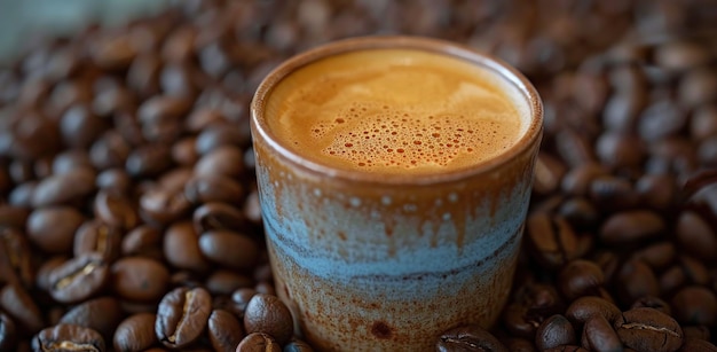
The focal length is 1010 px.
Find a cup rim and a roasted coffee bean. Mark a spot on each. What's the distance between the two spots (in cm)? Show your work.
Cup rim: pixel (406, 45), depth ≈ 19.7 cm
Roasted coffee bean: pixel (64, 188), depth ≈ 21.3 cm
Offset in the image plane ≈ 7.7 cm
Depth offset = 21.3 − 19.7 = 1.6 cm
Distance = √(offset in the image plane² + depth offset²) = √(7.7² + 1.6²) = 7.9 cm
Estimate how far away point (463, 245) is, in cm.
16.7
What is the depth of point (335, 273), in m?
0.170
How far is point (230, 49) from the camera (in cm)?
25.9
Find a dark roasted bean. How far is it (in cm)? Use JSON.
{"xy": [631, 227], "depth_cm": 20.2}
